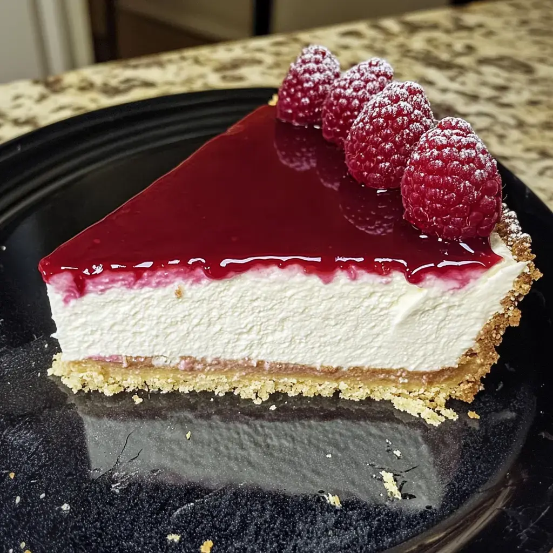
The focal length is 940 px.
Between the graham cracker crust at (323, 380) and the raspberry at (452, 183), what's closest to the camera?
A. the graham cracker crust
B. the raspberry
B.
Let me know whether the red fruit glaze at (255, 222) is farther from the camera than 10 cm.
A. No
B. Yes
B.
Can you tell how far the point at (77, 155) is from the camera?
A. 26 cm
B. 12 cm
A.
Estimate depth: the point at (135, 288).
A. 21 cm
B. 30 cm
A.
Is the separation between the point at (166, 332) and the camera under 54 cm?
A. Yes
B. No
A.
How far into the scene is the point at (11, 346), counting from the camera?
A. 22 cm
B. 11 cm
A.
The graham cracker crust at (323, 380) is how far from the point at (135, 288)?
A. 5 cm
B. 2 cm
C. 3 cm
A.
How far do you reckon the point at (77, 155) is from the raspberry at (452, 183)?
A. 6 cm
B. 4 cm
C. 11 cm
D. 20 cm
C.
